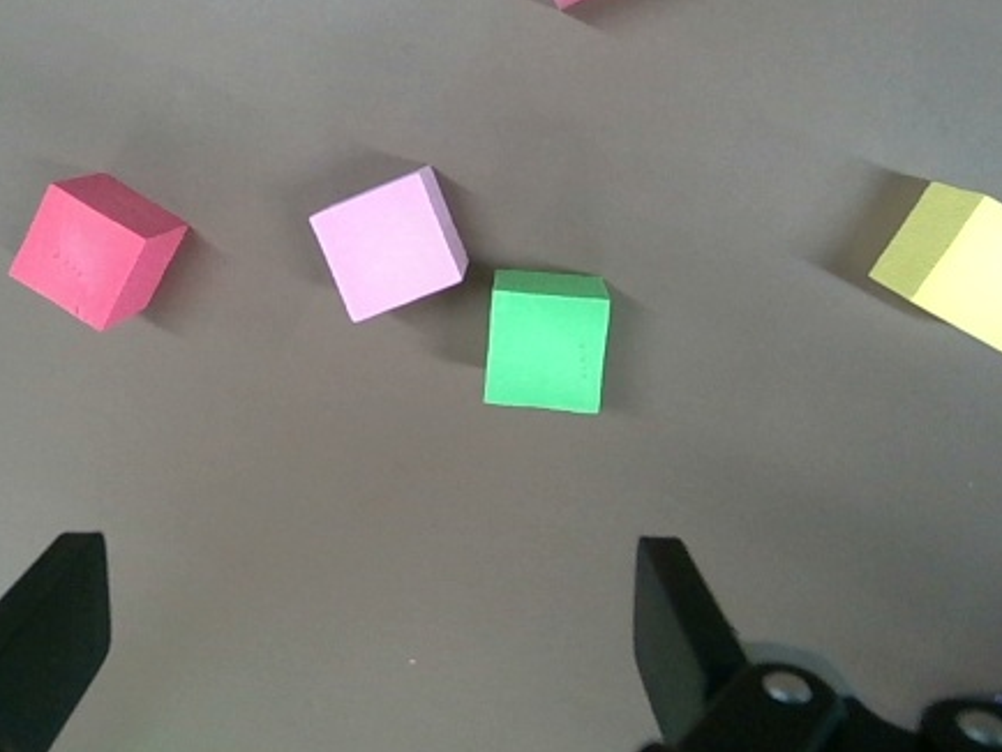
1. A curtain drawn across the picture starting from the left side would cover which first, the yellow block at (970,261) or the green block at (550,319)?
the green block
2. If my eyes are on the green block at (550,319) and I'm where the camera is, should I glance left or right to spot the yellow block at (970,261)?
right
